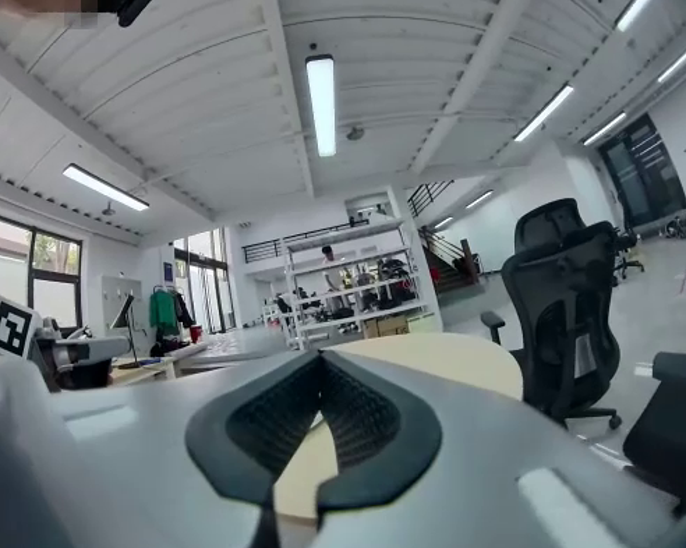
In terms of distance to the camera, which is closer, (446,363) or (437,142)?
(446,363)

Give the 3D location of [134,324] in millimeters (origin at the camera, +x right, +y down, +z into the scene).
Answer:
(-3420, 957, 2548)

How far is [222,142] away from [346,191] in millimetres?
2147

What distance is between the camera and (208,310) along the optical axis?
16.377 ft

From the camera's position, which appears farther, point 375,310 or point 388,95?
point 375,310

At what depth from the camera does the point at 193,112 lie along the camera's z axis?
4.259ft

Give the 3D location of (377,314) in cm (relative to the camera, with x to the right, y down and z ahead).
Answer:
(45.5, 54.0, 279.2)

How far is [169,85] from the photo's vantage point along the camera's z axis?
0.94m

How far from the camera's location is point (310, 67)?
39.33 inches

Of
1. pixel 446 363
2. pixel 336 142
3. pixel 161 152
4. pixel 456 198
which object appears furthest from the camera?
pixel 456 198

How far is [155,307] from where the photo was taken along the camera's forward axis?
3.36 meters

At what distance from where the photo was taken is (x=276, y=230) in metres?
5.98

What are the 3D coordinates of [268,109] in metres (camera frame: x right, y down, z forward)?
(-0.708, -1.589, 1.589)

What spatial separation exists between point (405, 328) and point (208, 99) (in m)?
3.41

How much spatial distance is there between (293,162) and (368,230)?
1.51 m

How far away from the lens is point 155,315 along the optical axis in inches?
131.66

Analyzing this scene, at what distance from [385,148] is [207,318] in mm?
5728

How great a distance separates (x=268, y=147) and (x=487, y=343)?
2691 millimetres

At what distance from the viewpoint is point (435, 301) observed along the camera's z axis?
2.96m

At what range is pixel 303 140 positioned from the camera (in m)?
1.94

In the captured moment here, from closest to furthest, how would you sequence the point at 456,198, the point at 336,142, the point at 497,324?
1. the point at 497,324
2. the point at 336,142
3. the point at 456,198

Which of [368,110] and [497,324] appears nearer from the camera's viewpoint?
[497,324]

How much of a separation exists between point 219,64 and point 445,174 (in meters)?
3.85
